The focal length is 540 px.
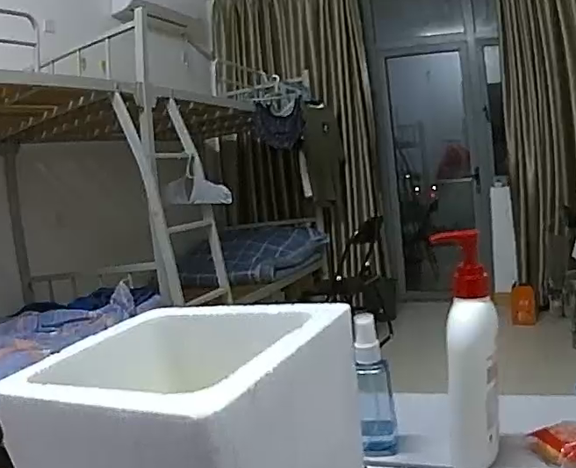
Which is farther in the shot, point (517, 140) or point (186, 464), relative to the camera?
point (517, 140)

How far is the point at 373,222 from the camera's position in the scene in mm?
3030

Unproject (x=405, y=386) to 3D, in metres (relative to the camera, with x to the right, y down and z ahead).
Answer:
(0.554, 0.722, 2.443)

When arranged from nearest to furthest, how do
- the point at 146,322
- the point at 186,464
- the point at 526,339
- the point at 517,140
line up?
the point at 186,464, the point at 146,322, the point at 526,339, the point at 517,140

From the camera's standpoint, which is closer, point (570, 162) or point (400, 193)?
point (570, 162)

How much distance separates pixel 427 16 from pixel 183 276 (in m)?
2.63

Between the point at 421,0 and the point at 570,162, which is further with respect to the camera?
the point at 421,0

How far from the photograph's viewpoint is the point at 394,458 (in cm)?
44.2

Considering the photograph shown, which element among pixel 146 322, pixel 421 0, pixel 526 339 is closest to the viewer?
pixel 146 322

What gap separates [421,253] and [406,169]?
65.8cm

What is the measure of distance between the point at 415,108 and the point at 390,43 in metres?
0.57

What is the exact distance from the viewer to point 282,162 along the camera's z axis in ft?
13.84

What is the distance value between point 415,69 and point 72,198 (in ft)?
8.56

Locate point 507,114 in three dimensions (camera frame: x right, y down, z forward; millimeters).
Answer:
(1500, -893, 3529)

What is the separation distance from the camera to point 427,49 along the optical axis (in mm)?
3885

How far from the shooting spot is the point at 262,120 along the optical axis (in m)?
3.15

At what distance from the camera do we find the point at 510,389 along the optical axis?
2.21 m

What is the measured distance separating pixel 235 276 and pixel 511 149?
6.796 feet

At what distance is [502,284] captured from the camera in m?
3.77

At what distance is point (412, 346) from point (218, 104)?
1.75 m

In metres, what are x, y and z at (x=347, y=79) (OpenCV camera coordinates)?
(0.415, -1.178, 3.954)

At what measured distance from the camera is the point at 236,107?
2.94m

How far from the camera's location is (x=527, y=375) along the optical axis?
2.34 meters
